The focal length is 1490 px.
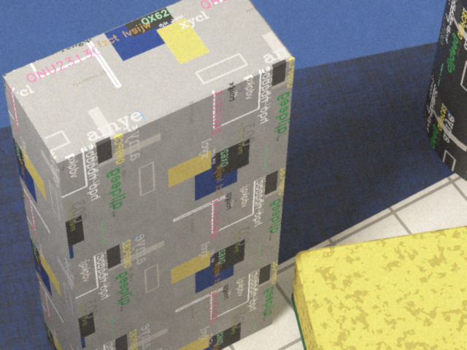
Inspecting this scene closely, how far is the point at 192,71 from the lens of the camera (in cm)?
48.5

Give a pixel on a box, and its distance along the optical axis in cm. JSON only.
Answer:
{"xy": [157, 178], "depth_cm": 50.0}

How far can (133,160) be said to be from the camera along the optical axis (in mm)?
485

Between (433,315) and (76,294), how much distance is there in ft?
0.502

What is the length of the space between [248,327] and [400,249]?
0.072 m

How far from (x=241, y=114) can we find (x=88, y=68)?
0.176ft

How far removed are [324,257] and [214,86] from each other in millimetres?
153

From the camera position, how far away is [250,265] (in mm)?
585

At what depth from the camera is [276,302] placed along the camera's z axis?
0.643 meters

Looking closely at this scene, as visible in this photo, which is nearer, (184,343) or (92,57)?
(92,57)

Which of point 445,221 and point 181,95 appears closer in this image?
point 181,95

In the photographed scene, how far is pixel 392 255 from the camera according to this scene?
615mm

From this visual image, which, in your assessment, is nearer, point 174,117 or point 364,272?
point 174,117

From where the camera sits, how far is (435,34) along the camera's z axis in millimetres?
1722

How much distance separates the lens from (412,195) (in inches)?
26.65

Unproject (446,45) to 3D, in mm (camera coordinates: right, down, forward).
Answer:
(91, -55, 635)

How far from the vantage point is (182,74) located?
484 millimetres

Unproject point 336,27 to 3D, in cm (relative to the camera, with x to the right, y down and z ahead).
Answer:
(12.0, -17.1, 172.5)
